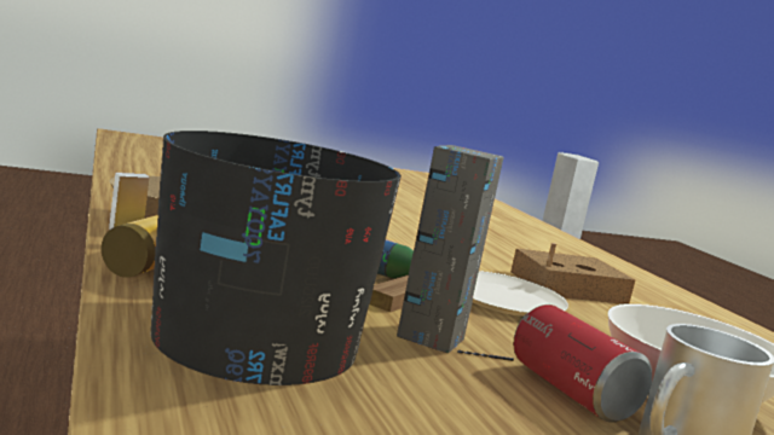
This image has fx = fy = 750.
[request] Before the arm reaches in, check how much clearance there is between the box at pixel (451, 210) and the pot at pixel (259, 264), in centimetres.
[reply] 4.7
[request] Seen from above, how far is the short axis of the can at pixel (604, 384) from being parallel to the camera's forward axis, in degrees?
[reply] 63
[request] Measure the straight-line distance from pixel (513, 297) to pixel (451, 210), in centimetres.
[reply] 28.8
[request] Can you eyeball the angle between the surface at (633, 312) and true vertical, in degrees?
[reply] 18
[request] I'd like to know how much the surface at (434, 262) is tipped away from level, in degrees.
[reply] 90
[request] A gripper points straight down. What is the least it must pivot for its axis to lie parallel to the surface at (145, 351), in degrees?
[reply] 90
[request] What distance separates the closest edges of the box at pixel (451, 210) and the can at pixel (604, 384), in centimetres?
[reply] 5.5
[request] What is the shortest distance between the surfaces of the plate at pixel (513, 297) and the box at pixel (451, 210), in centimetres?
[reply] 10.8
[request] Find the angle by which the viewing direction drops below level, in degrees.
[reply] 11
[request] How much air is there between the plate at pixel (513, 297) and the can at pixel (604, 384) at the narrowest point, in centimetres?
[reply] 12.0
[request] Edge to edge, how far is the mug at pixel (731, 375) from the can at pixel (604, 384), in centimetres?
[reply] 0.5
